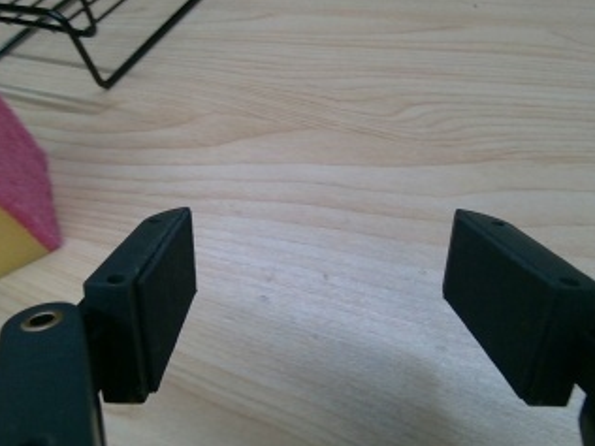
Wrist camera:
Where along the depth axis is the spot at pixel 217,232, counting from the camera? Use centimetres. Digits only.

16.2

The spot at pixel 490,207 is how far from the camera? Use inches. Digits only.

6.1

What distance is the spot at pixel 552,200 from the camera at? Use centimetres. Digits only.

15.3

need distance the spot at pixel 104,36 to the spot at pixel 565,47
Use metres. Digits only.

0.272

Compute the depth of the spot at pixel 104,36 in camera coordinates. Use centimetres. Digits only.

26.9

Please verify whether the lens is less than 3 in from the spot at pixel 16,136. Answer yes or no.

No

